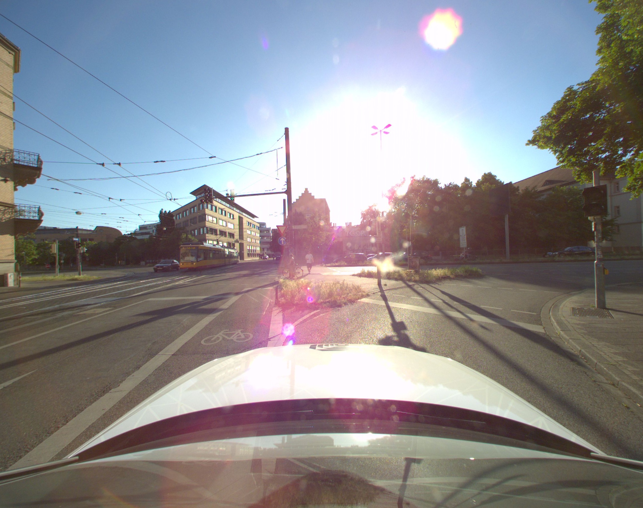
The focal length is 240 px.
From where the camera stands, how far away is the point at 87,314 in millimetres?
6626

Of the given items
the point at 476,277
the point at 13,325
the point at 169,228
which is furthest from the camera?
the point at 169,228

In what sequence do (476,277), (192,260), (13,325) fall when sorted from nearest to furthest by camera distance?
(13,325)
(476,277)
(192,260)

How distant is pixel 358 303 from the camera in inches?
284

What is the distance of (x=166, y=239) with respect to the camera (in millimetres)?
56596

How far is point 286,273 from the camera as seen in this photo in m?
19.8

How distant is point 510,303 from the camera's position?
23.1ft

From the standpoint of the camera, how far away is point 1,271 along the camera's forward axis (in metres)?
14.6

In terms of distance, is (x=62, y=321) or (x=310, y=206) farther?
(x=310, y=206)

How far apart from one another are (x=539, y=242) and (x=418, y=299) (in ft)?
146

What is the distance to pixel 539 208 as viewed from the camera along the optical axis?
3621 centimetres

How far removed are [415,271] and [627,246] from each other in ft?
167

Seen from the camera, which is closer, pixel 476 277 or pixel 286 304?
pixel 286 304

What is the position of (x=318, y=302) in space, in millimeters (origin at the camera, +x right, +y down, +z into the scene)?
(-238, 1496, 7305)

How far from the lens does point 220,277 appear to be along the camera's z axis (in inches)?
711

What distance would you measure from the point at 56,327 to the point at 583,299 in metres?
13.9

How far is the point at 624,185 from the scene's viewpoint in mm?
8873

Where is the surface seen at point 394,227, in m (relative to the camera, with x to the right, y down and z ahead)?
(11.86, -4.38, 41.85)

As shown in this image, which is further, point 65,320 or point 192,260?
point 192,260

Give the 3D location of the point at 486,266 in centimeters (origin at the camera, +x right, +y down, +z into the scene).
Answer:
(1314, 113, 1976)

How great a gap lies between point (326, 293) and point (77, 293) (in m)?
12.2

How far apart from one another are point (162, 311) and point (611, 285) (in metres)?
15.8

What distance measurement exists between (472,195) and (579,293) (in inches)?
1379
